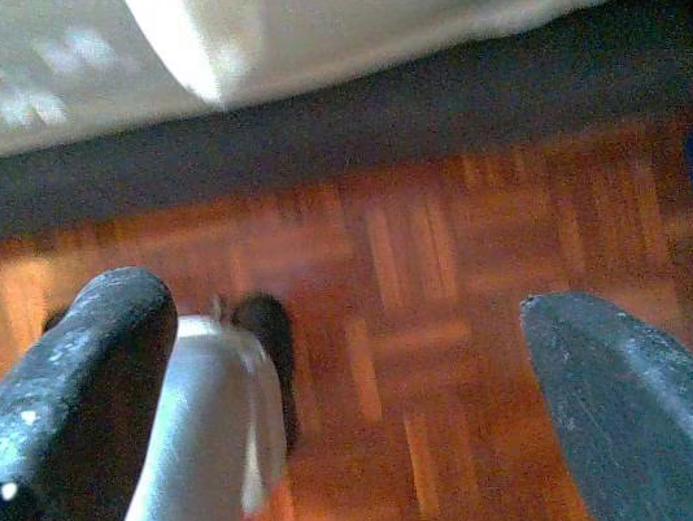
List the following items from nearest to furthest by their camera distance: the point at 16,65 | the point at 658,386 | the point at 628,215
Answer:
the point at 658,386
the point at 16,65
the point at 628,215

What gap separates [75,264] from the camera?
2.121 feet

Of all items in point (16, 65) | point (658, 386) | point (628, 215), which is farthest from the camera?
point (628, 215)

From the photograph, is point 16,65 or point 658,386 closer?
point 658,386

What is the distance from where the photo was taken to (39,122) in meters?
0.341

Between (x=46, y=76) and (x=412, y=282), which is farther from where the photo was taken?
(x=412, y=282)

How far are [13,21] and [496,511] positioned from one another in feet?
2.213

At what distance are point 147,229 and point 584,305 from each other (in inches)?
24.71

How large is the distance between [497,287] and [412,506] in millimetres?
291

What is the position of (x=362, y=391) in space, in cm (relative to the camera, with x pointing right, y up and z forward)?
(2.0, -16.2, 64.3)

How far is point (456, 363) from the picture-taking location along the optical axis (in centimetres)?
64.0

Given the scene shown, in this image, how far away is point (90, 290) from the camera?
0.085m

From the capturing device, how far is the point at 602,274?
636mm

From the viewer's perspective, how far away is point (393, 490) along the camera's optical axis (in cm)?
64.5

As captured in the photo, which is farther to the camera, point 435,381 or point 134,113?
point 435,381

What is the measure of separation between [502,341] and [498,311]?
0.121ft

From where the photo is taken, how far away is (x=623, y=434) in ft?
0.229

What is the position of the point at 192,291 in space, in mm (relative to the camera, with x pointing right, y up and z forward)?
(-190, -38, 646)

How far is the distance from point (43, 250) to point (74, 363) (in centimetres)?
67.6

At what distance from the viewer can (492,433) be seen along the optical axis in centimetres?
64.1

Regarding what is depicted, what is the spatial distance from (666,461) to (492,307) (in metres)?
0.592

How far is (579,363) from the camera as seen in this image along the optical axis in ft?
0.264

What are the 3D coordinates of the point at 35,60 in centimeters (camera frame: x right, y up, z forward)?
(-16.3, 10.4, 27.4)
